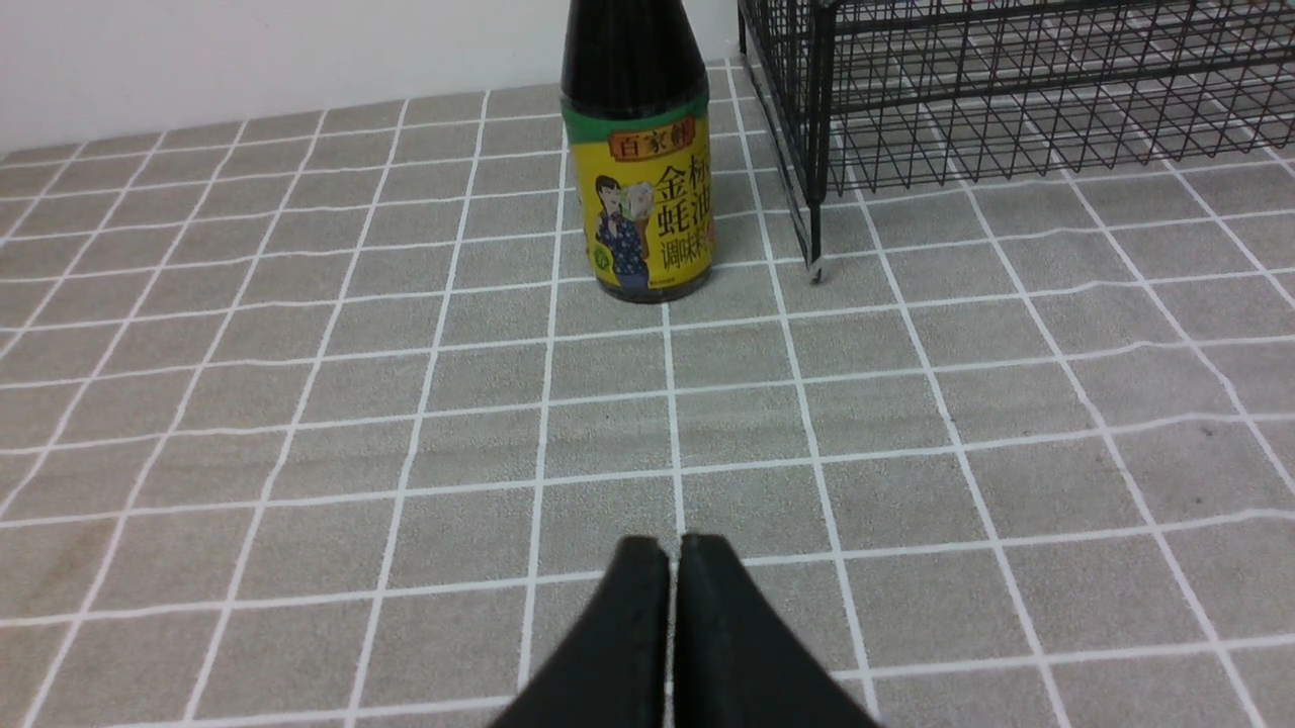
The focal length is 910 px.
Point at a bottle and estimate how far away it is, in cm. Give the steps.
Pixel: (642, 173)
Edge pixels: (569, 153), (709, 147)
Size in the image = sqrt((709 - 569)^2 + (153 - 147)^2) = 140 px
Physical size: about 5.4 cm
Depth = focal length * physical size / size in the image = 910 * 5.4 / 140 = 35.1 cm
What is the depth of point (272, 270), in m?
0.43
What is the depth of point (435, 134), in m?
0.52
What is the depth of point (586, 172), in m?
0.35
